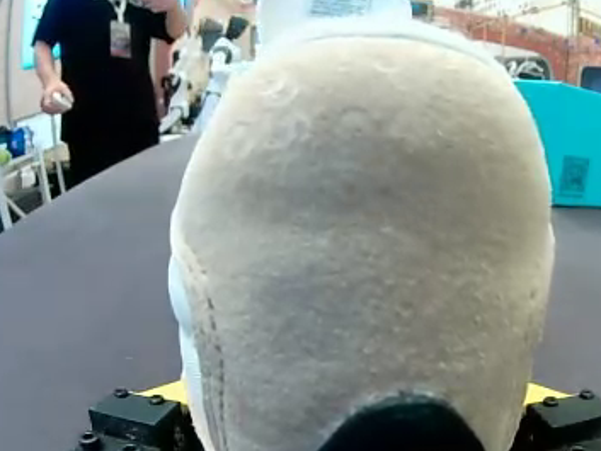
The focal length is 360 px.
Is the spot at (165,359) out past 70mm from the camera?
Yep
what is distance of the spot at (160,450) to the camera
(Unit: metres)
0.066m
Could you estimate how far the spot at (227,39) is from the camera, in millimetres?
2895mm
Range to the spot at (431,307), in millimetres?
48mm
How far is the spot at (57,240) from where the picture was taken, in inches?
11.7in
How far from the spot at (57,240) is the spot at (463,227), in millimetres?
364mm
